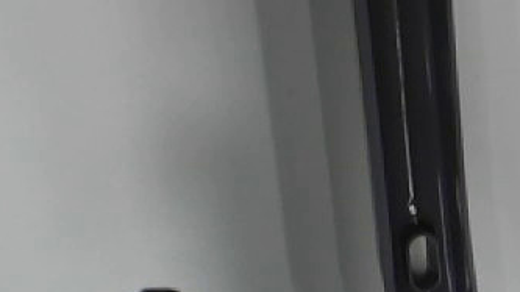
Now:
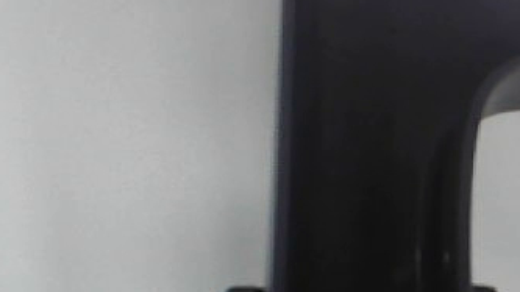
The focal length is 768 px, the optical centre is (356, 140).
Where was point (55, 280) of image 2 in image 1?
[168, 34]
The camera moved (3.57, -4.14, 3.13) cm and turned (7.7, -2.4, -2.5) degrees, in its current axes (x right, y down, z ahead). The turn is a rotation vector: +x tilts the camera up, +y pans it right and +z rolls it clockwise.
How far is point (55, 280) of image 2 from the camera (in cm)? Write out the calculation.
Same point in image 1: (168, 34)
Lens distortion: small
With the camera's turn undone = (168, 34) rotated by (-7.7, 2.4, 2.5) degrees = (206, 131)
Disparity in x = 206 - 55 = 151 px
Pixels from centre = 206 - 356 = -150 px
Depth = (focal length · move right - pixels from centre · move ahead) / disparity = (768 · 3.57 - (-150) · 3.13) / 151 = (2741.76 - (-469.5)) / 151 = 3211.26 / 151 = 21.3 cm
